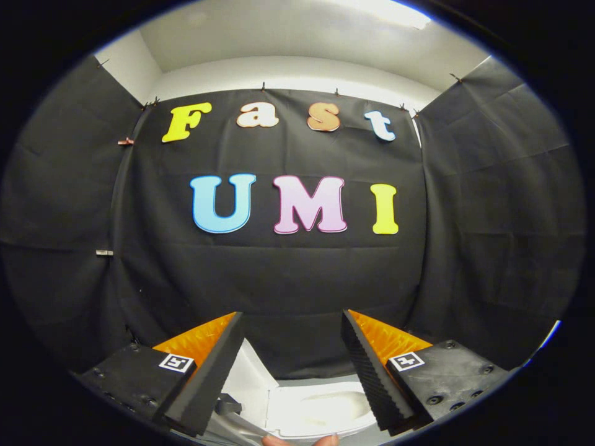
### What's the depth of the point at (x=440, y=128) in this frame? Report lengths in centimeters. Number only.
95.4

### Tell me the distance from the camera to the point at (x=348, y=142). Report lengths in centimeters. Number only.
108.1

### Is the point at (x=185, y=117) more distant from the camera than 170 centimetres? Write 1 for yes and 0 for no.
0

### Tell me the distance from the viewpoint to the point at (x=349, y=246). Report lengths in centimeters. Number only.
96.0

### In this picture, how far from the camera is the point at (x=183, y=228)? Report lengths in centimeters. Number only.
87.1

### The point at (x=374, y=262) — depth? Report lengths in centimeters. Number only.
96.5

